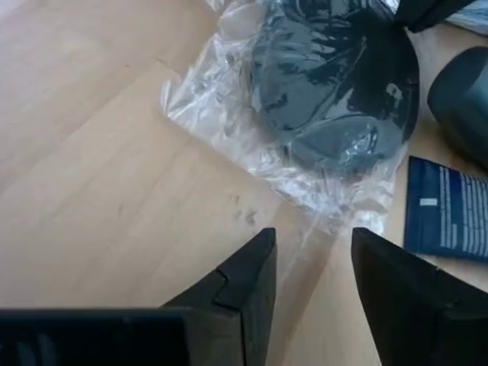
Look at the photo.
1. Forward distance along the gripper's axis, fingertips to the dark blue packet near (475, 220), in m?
0.020 m
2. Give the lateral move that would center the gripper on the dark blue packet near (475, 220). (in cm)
right by 6.5 cm
